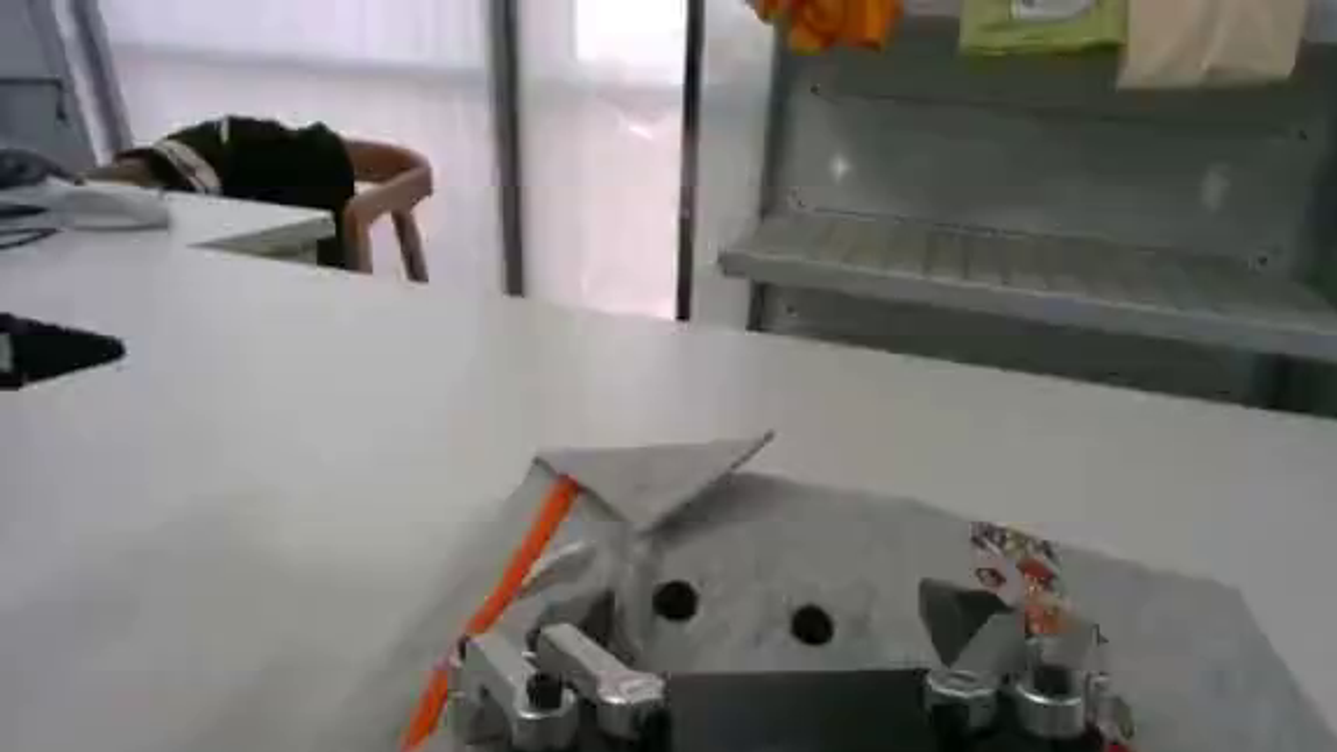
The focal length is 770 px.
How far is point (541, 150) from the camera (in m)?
1.79
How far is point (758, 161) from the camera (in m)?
1.46
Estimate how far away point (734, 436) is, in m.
0.43
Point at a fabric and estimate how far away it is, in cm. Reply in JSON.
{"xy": [1203, 43], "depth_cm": 88.9}
